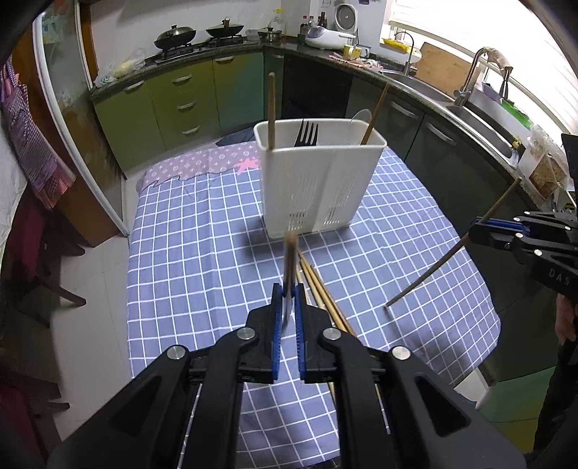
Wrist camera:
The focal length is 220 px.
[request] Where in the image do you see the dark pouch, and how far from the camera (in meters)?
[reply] I can't see the dark pouch here.
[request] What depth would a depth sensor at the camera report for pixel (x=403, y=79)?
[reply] Around 0.817 m.
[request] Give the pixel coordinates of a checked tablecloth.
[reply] (x=202, y=231)
